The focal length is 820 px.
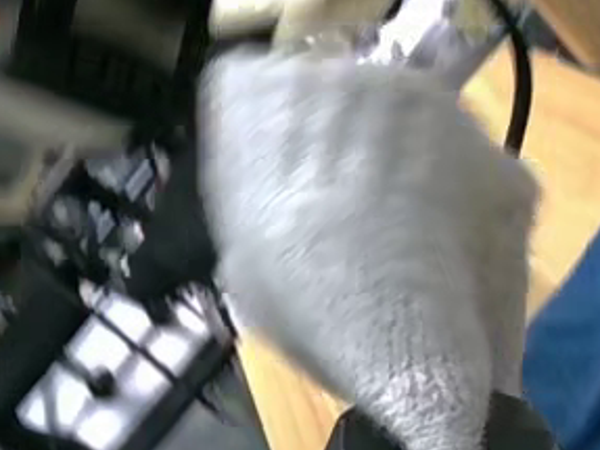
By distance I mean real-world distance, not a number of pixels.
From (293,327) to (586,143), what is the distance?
17.46 inches

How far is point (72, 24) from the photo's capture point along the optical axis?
7.00 inches

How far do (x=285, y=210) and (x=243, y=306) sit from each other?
13 millimetres

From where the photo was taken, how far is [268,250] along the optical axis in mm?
93

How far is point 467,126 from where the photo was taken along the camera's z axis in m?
0.099

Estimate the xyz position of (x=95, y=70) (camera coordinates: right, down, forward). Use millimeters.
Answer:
(-46, -34, 192)

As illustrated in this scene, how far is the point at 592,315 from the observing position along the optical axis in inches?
15.09

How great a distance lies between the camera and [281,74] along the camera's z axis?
0.335 ft

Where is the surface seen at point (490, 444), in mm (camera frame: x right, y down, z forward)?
(17, 20, 72)

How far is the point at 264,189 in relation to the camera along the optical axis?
0.097 metres

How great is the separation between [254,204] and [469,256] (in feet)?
0.084

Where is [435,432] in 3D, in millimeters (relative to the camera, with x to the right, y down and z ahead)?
(13, 19, 73)

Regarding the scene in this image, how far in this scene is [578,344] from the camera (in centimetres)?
38.0

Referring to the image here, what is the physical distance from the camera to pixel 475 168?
9.6 centimetres

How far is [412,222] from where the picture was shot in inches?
3.48
